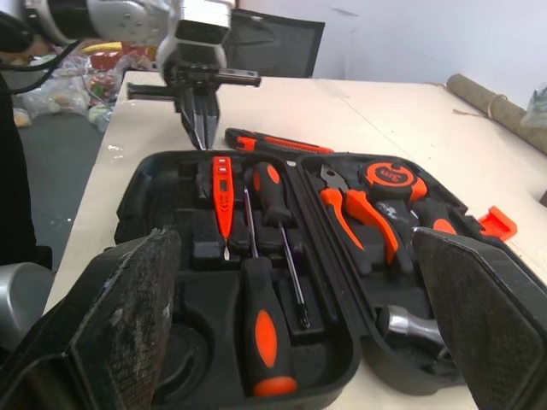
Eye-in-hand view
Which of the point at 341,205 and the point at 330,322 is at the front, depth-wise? point at 330,322
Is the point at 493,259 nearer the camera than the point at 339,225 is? yep
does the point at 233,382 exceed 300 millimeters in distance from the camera nope
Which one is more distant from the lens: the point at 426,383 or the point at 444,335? point at 426,383
